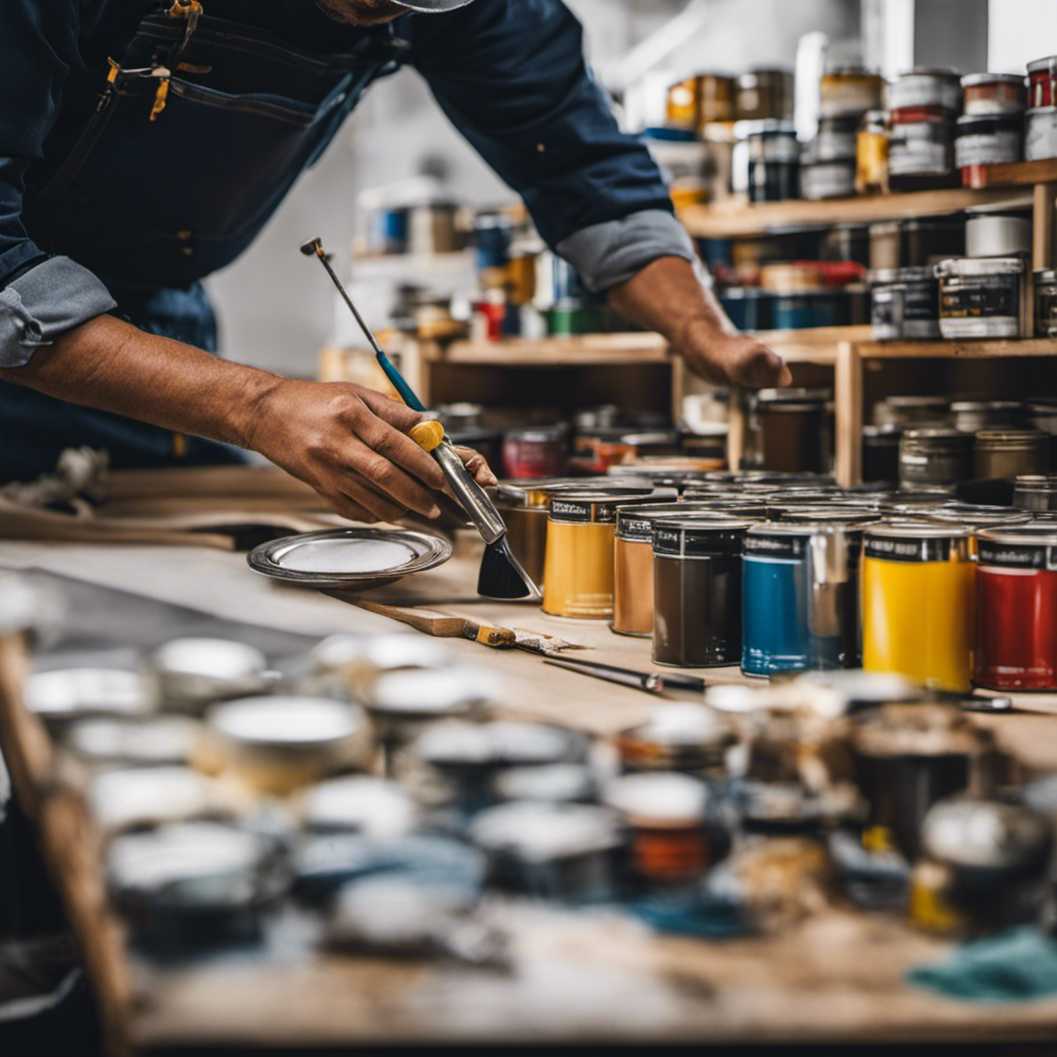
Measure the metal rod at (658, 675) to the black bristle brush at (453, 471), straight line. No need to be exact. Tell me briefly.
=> About 0.3 metres.
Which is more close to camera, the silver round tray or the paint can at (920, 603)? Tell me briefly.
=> The nearer one is the paint can.
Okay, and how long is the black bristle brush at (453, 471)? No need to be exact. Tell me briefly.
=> Looks like 0.3 metres.
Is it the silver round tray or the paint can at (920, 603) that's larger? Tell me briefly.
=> The silver round tray is larger.
